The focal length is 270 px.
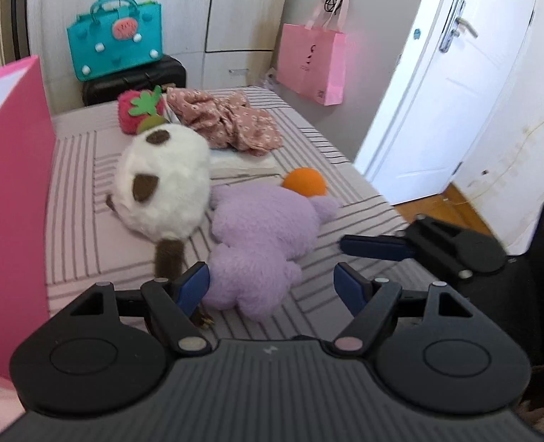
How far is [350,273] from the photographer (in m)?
0.13

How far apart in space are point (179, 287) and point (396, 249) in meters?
0.15

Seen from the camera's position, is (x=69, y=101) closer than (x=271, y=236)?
No

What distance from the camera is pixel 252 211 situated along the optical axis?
174 mm

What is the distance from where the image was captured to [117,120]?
0.28 m

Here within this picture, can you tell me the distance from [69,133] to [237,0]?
947 millimetres

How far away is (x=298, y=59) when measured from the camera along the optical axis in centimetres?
85.7

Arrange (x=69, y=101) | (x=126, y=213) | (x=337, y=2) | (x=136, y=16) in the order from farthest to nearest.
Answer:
(x=69, y=101) > (x=337, y=2) > (x=136, y=16) > (x=126, y=213)

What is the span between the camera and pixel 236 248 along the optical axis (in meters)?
0.16

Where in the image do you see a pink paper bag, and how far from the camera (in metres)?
(311,63), 0.812 metres

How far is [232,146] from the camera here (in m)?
0.25

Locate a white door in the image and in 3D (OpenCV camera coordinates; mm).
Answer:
(438, 103), at (638, -437, 799)

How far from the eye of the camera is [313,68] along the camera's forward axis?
80.9 cm

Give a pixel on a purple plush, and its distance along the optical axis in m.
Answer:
[261, 242], 0.163 m

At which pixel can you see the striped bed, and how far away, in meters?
[338, 163], 0.311 meters

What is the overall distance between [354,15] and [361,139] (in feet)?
1.44

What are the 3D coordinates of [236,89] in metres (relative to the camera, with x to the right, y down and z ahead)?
(-0.058, -0.211, 0.391)

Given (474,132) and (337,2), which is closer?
(337,2)

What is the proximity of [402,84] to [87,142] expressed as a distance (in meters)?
0.82

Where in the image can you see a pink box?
(14, 184)

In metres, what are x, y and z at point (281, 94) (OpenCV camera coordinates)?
(0.042, -0.566, 1.105)

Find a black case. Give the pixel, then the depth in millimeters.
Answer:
(136, 79), 657 millimeters

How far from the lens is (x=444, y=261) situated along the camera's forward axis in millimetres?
155
